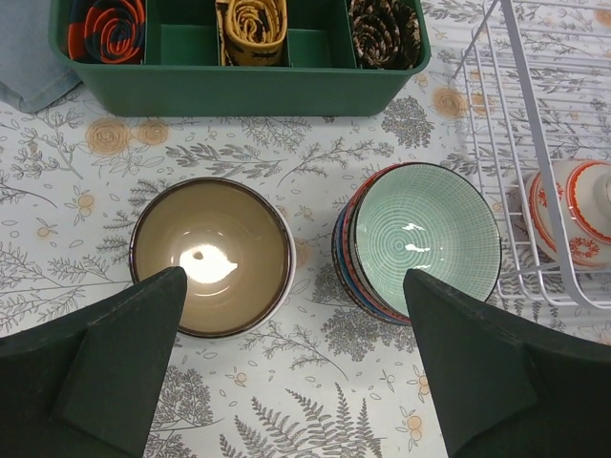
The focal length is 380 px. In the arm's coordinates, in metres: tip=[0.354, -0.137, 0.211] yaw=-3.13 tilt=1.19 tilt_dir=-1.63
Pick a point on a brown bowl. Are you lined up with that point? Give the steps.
Brown bowl: pixel (208, 226)
Spot straight below the gripper: (264, 309)
Offset right in the image ≈ -0.045 m
Offset up in the image ≈ 0.067 m
Image right, in the arm's axes = (cos(yaw), sin(yaw)) = (cos(-3.13), sin(-3.13)) = (-1.000, -0.012)
Image up, in the arm's axes = (-sin(yaw), cos(yaw)) = (0.012, -1.000)
Move = offset right × image right + offset up × image up = -0.045 × (-1.000, -0.012) + 0.067 × (0.012, -1.000) = (0.046, -0.066) m
New position = tip + move = (0.354, -0.137) + (0.046, -0.066) = (0.400, -0.203) m
Length of the move = √(0.046² + (-0.066)²) = 0.080 m
Lined up (within 0.02 m)? 0.080 ≥ 0.02, so no
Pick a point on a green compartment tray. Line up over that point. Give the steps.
Green compartment tray: pixel (181, 80)
Spot straight below the gripper: (264, 309)
Offset right in the image ≈ -0.074 m
Offset up in the image ≈ 0.177 m
Image right, in the arm's axes = (cos(yaw), sin(yaw)) = (cos(-3.13), sin(-3.13)) = (-1.000, -0.012)
Image up, in the arm's axes = (-sin(yaw), cos(yaw)) = (0.012, -1.000)
Move = offset right × image right + offset up × image up = -0.074 × (-1.000, -0.012) + 0.177 × (0.012, -1.000) = (0.076, -0.176) m
New position = tip + move = (0.354, -0.137) + (0.076, -0.176) = (0.430, -0.313) m
Length of the move = √(0.076² + (-0.176)²) = 0.192 m
Lined up already (within 0.02 m)? 0.192 ≥ 0.02, so no
